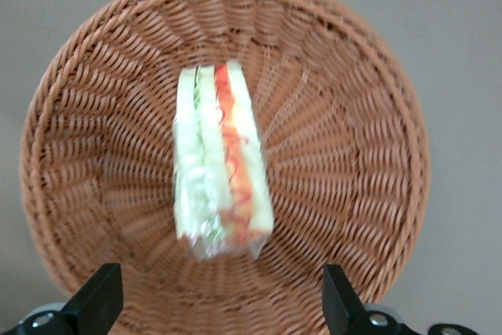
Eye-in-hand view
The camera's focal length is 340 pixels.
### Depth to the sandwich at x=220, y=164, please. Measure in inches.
7.5 inches.

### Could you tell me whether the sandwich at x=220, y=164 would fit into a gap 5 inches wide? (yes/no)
Yes.

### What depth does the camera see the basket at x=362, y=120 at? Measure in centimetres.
27.2 centimetres.

